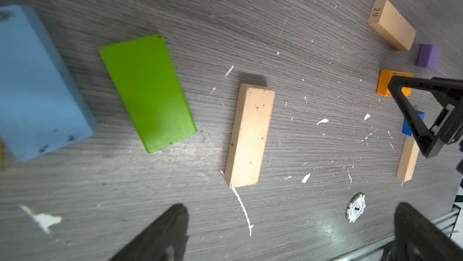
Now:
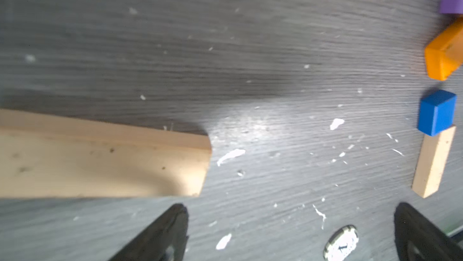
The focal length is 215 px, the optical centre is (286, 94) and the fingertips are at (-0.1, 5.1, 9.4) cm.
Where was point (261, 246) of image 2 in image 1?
[320, 189]
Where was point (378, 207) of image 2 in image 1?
[377, 184]
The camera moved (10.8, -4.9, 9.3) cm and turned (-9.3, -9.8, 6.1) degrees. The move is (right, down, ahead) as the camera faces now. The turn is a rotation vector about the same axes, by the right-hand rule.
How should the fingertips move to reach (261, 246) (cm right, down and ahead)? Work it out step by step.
In image 1: (320, 189)
Lens distortion: small
Without the rotation = (320, 189) rotated by (9.3, 9.8, -6.1) degrees = (364, 147)
Parallax in x = 364 − 261 = 103 px
Pixels from centre = 364 − 286 = 78 px
Depth = (focal length × move right − pixels from centre × move ahead) / parallax = (215 × 10.8 − 78 × 9.3) / 103 = (2322 − 725.4) / 103 = 1596.6 / 103 = 15.5 cm
Right of the camera ≈ -1.8 cm
Down from the camera ≈ 10.2 cm
Offset = (right, down, depth) − fingertips = (-1.8, 10.2, 15.5) − (-0.1, 5.1, 9.4) = (-1.7, 5.1, 6.1) cm
Between the fingers? no
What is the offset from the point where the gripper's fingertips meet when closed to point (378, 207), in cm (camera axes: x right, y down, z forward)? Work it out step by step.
In image 1: (377, 184)
Lens distortion: small
Without the rotation = (377, 184) rotated by (9.3, 9.8, -6.1) degrees = (426, 139)
Parallax in y = 139 − 207 = -68 px
Pixels from centre = 139 − 94 = 45 px
Depth = (focal length × move down − pixels from centre × move ahead) / parallax = (215 × (-4.9) − 45 × 9.3) / (-68) = (-1053.5 − 418.5) / (-68) = -1472 / (-68) = 21.6 cm
Right of the camera ≈ 9.2 cm
Down from the camera ≈ 10.6 cm
Offset = (right, down, depth) − fingertips = (9.2, 10.6, 21.6) − (-0.1, 5.1, 9.4) = (9.3, 5.5, 12.2) cm
Between the fingers? no
